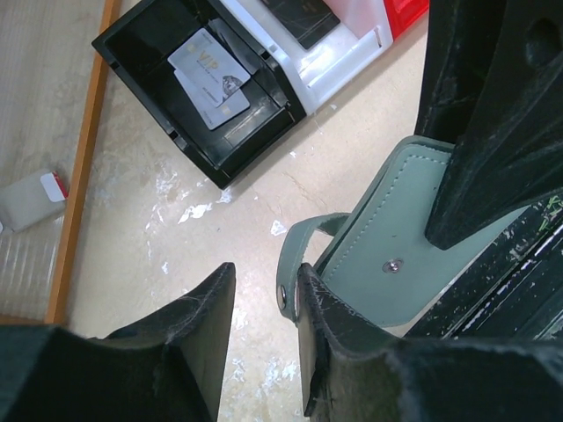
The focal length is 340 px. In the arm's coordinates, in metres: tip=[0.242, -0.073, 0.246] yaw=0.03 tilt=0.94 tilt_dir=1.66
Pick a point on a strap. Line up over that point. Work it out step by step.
Strap: at (297, 237)
Spot straight below the gripper: (292, 259)
Error right in the image ≈ 0.013 m
Error up in the image ≈ 0.015 m
Image right, in the arm's axes = (cos(yaw), sin(yaw)) = (cos(0.03), sin(0.03)) = (1.000, 0.030)
Image up, in the arm's axes = (-sin(yaw), cos(yaw)) = (-0.030, 1.000)
Move = error right × image right + error up × image up = 0.013 × (1.000, 0.030) + 0.015 × (-0.030, 1.000) = (0.013, 0.015) m
Goal = tip + move = (0.242, -0.073) + (0.013, 0.015) = (0.255, -0.058) m
Distance to move = √(0.013² + 0.015²) = 0.01985 m
Lined up already (within 0.02 m)? 0.01985 < 0.02, so yes
